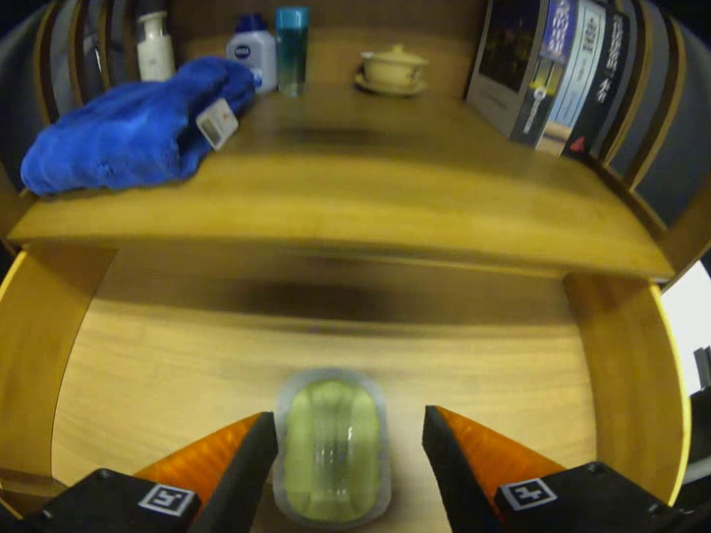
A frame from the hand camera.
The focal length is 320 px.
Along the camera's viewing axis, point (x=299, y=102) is 312mm out.
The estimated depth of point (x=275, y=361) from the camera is 233mm.
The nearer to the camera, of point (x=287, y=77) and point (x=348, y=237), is point (x=348, y=237).
